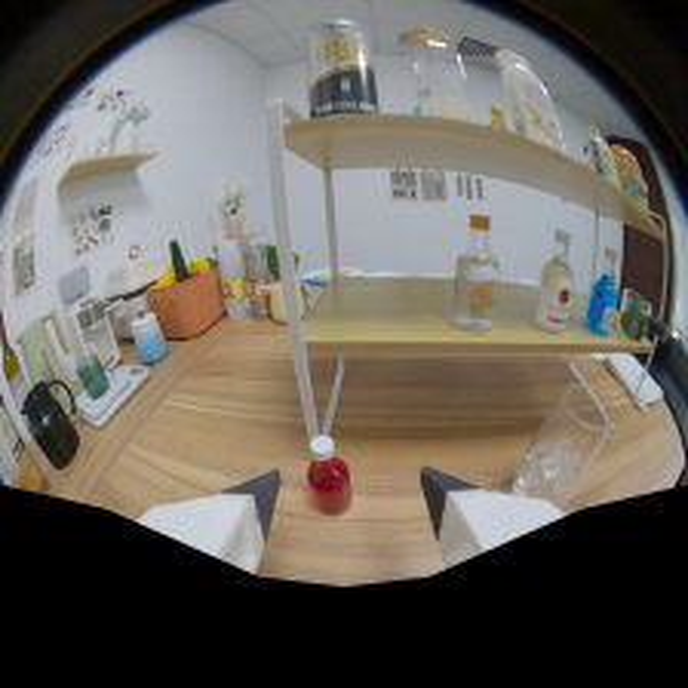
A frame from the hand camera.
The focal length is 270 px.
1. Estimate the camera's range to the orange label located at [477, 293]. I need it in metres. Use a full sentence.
The orange label located at [477, 293] is at a depth of 0.19 metres.
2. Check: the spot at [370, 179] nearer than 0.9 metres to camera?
No.
